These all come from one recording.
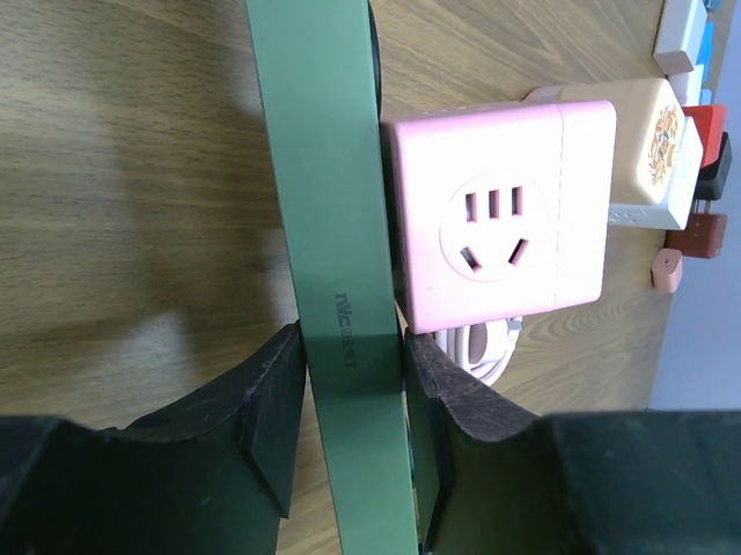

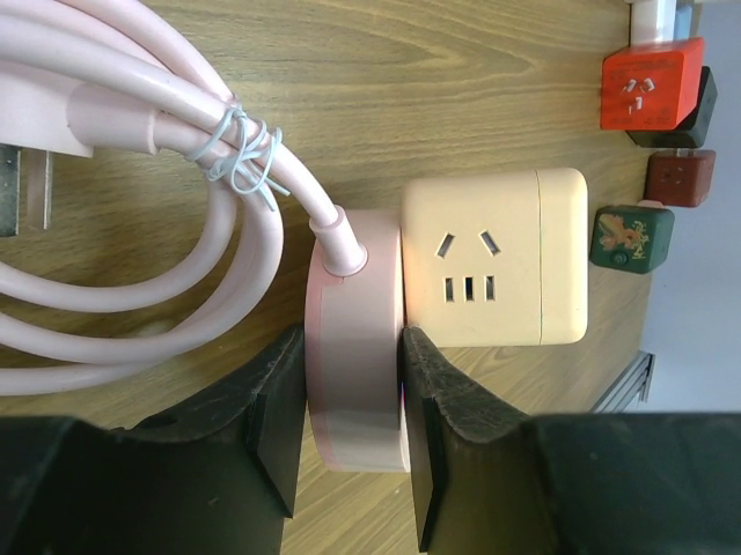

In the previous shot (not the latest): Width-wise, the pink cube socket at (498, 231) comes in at 5.8 cm.
